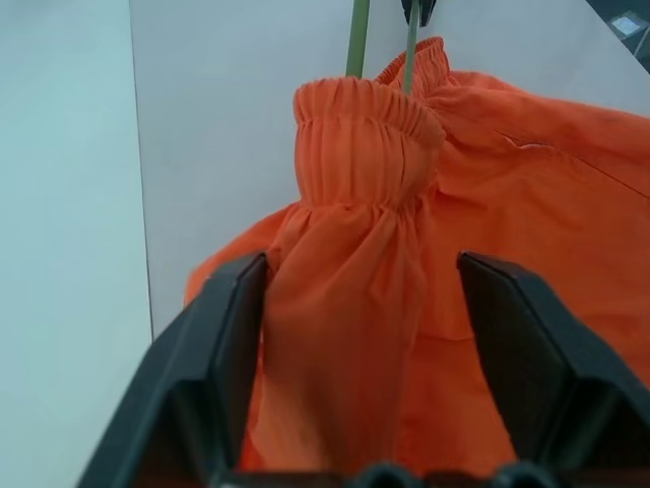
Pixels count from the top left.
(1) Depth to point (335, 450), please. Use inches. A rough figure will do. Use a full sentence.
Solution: From the viewpoint of this photo, point (335, 450) is 3 inches away.
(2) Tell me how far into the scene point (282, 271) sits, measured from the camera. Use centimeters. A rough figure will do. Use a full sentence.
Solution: Seen from the camera, point (282, 271) lies at a depth of 9 centimeters.
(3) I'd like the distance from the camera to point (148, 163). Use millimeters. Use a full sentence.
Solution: In this image, the depth of point (148, 163) is roughly 355 millimeters.
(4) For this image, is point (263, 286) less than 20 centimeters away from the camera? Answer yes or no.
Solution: Yes
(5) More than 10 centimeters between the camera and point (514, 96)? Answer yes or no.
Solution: Yes
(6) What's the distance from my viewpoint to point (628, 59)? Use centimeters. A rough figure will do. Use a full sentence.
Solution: Point (628, 59) lies at roughly 25 centimeters from the camera.
